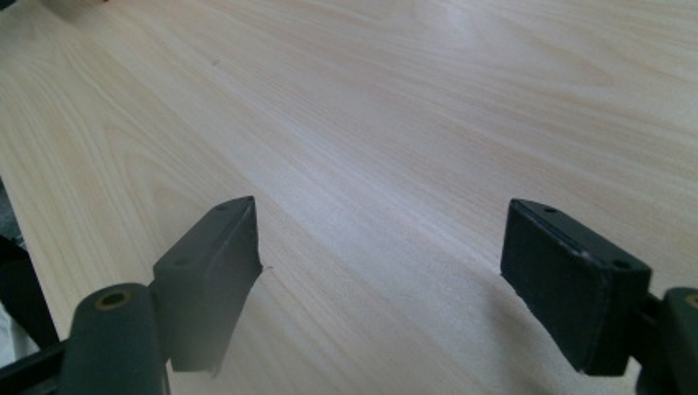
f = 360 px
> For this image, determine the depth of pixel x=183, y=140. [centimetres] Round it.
~21 centimetres
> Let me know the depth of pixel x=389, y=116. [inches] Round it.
~7 inches
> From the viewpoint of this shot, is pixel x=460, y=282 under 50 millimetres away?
no
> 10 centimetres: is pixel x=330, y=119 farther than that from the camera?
yes
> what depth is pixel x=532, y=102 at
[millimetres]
~158 millimetres
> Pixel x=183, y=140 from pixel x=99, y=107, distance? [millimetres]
~95 millimetres
